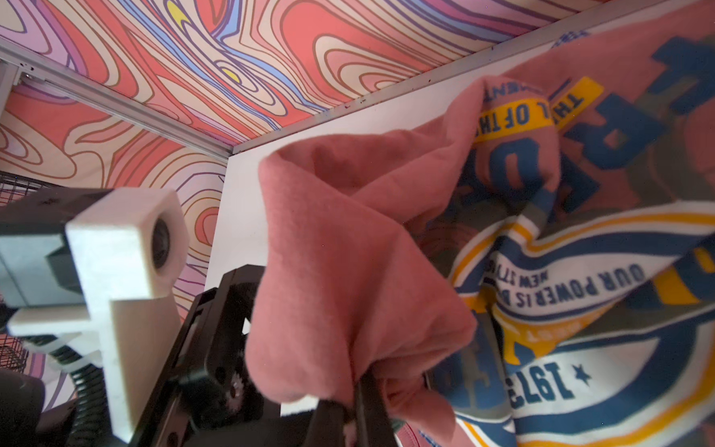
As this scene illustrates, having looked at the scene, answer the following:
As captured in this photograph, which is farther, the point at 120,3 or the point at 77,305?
the point at 120,3

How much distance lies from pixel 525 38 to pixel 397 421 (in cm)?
38.7

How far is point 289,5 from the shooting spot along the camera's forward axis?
0.329 m

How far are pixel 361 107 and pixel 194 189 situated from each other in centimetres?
47.6

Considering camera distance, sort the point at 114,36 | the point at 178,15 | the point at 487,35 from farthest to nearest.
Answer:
1. the point at 114,36
2. the point at 178,15
3. the point at 487,35

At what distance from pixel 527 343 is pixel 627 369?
0.094ft

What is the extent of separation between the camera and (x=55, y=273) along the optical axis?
3.31 inches

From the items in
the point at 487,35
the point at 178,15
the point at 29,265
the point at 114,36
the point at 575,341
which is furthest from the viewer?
the point at 114,36

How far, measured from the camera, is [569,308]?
0.104m

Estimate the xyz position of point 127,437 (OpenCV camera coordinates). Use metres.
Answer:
(-0.090, 0.078, 0.102)

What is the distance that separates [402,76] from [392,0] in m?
0.110

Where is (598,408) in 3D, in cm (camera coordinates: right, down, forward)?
(8.6, 6.2, 10.1)

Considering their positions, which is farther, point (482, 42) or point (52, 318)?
point (482, 42)

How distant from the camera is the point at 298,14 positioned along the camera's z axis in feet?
1.109

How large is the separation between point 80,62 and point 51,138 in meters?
0.139

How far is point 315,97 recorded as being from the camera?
1.583 feet

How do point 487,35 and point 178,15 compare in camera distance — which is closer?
point 487,35

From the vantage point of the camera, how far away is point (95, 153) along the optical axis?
20.28 inches

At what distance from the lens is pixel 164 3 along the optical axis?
1.124 ft

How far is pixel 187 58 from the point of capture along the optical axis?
431mm

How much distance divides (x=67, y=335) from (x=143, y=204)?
5.2cm

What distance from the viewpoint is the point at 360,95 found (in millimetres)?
461

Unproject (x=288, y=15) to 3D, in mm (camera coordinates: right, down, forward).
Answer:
(-88, -248, 339)
